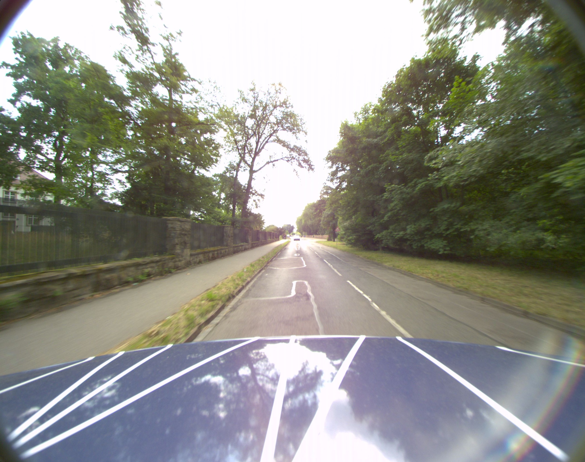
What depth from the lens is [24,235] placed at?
362 centimetres

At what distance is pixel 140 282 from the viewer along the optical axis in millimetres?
6037

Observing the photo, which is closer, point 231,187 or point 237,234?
point 237,234

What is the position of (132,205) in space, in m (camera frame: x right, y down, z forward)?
(-9.01, -1.56, 11.46)

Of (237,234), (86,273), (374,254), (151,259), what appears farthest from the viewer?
(374,254)

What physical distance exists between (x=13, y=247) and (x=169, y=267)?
4046 millimetres

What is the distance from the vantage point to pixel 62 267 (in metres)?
4.27

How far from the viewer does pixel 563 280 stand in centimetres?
786

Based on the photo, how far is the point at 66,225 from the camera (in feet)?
14.2

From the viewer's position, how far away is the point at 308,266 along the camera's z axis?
11.5m

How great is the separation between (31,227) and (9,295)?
123 centimetres

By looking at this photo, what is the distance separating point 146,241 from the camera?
21.8 feet

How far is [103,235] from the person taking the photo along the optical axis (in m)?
5.14

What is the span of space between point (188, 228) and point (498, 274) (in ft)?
44.0

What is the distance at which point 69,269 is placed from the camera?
4.39 metres

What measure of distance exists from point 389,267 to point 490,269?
449cm

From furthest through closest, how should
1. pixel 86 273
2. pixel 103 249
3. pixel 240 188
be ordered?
pixel 240 188, pixel 103 249, pixel 86 273

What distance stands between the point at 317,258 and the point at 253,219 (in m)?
16.5

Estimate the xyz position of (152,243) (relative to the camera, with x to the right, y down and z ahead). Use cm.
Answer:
(-475, 35, 694)

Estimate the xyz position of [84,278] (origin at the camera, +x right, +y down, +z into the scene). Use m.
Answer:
(-4.52, 0.98, 4.44)

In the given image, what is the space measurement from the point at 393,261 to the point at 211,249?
11.3 metres

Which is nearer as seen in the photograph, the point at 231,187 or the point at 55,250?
the point at 55,250

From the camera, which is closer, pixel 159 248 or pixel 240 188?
pixel 159 248
